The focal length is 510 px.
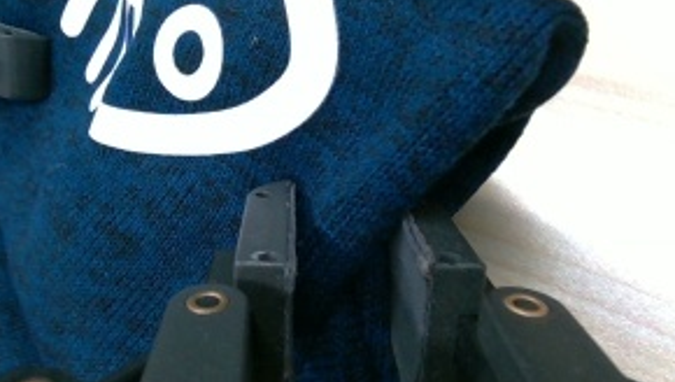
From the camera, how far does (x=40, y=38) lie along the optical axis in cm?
15.8

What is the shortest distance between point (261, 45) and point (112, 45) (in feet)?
0.220

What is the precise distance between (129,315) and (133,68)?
6.3cm

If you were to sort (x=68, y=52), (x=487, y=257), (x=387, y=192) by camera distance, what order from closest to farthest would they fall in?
(x=387, y=192) < (x=487, y=257) < (x=68, y=52)

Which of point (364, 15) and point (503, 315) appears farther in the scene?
point (364, 15)

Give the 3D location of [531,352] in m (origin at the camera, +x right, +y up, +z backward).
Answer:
(0.023, -0.019, -0.062)

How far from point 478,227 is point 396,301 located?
6.0cm

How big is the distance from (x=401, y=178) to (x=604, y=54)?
0.319 ft

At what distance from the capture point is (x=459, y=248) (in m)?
0.080

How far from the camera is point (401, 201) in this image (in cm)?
8.7

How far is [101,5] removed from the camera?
0.504 ft

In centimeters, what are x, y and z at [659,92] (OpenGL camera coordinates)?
(8.4, 2.6, -14.1)

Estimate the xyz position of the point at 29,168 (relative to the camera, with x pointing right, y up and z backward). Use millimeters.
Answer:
(-99, 7, -153)

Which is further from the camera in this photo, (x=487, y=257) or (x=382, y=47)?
(x=487, y=257)

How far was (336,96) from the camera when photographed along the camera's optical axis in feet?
0.305

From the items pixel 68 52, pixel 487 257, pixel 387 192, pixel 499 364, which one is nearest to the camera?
pixel 499 364

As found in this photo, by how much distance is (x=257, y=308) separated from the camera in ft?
0.234

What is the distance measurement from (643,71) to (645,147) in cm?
2.3

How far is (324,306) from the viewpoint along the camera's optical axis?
9.1 cm

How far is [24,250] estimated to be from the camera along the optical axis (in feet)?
0.428

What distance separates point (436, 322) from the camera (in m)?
0.077

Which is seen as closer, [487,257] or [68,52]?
[487,257]
